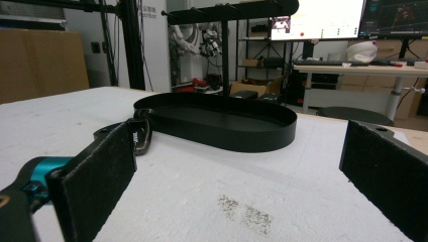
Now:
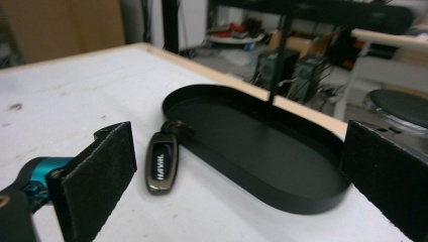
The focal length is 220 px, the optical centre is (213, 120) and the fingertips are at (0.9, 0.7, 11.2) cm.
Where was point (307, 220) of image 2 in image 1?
[263, 154]
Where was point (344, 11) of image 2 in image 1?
[257, 8]
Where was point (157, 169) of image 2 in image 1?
[133, 138]
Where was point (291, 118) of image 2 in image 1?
[244, 104]
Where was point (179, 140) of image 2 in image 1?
[151, 125]
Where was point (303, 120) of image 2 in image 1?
[255, 103]
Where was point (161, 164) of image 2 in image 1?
[136, 136]
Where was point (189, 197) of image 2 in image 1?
[162, 154]
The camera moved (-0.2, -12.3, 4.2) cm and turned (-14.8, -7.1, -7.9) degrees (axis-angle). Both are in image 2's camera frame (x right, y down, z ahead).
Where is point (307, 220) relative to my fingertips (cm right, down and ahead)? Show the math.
Same point in image 1: (263, 154)
Lens distortion: small
Without the rotation = (263, 154) rotated by (14.8, 7.1, 7.9) degrees = (291, 106)
Parallax in y = 106 − 220 = -114 px
Pixels from centre = 106 − 120 = -14 px
Depth = (focal length × move down − pixels from centre × move ahead) / parallax = (220 × (-12.3) − (-14) × 4.2) / (-114) = (-2706 − (-58.8)) / (-114) = -2647.2 / (-114) = 23.2 cm
Right of the camera = (x − centre x) × depth / focal length = (307 − 213) × 23.2 / 220 = 9.9 cm
Down from the camera = (y − centre y) × depth / focal length = (220 − 120) × 23.2 / 220 = 10.5 cm
From the fingertips = (right, down, depth) − fingertips = (9.9, 10.5, 23.2) − (0.9, 0.7, 11.2) = (9.0, 9.8, 12.0) cm
Would closing now pinch that exact spot? no
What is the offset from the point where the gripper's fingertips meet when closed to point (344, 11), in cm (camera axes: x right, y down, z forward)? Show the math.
Same point in image 1: (257, 8)
Lens distortion: small
Without the rotation = (257, 8) rotated by (14.8, 7.1, 7.9) degrees = (322, -72)
Parallax in y = -72 − 11 = -83 px
Pixels from centre = -72 − 120 = -192 px
Depth = (focal length × move down − pixels from centre × move ahead) / parallax = (220 × (-12.3) − (-192) × 4.2) / (-83) = (-2706 − (-806.4)) / (-83) = -1899.6 / (-83) = 22.9 cm
Right of the camera ≈ 13.8 cm
Down from the camera ≈ -11.5 cm
From the fingertips = (right, down, depth) − fingertips = (13.8, -11.5, 22.9) − (0.9, 0.7, 11.2) = (12.9, -12.2, 11.7) cm
Would closing now pinch that exact spot? no
